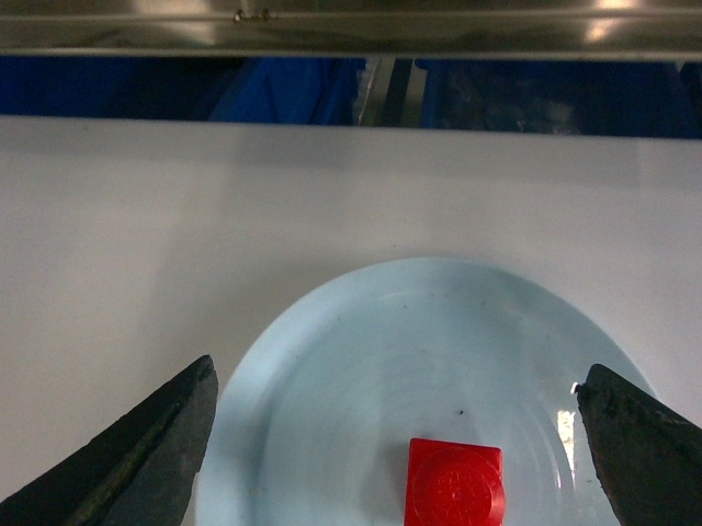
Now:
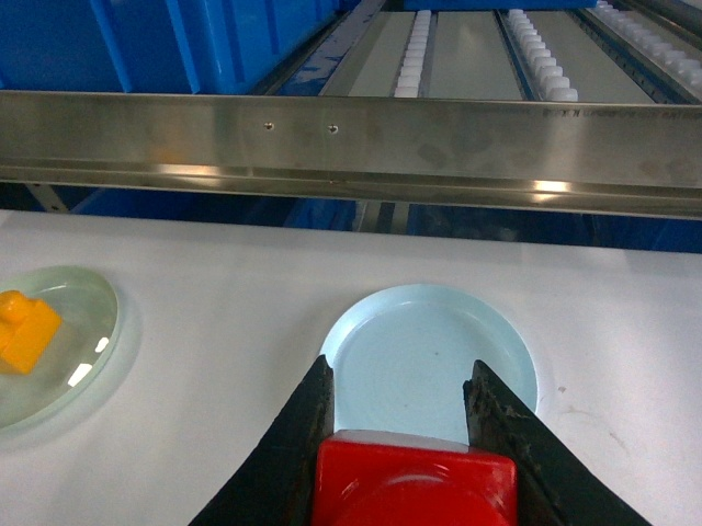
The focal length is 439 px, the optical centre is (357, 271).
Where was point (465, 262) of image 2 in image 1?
[521, 183]
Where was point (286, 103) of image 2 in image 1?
out of view
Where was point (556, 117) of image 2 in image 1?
out of view
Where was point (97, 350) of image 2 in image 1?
out of view
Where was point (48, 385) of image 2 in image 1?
out of view
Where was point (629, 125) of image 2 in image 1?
out of view
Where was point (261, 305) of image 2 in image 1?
[130, 280]
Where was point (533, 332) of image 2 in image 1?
[666, 342]
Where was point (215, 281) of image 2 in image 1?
[57, 231]
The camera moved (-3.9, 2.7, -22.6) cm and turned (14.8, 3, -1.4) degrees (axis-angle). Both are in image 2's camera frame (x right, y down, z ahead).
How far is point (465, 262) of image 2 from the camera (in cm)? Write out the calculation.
Match in image 1: (521, 183)
Lens distortion: small
Without the rotation = (521, 183) rotated by (-14.8, -3, 1.4) degrees = (493, 302)
Parallax in y = 302 - 262 = 40 px
Pixels from centre = 302 - 271 = 31 px
Depth = (focal length * move down - pixels from centre * move ahead) / parallax = (439 * 2.7 - 31 * (-22.6)) / 40 = (1185.3 - (-700.6)) / 40 = 1885.9 / 40 = 47.1 cm
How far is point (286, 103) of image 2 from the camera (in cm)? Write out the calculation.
Match in image 1: out of view, so can't triangulate
Depth ≈ 37.0 cm
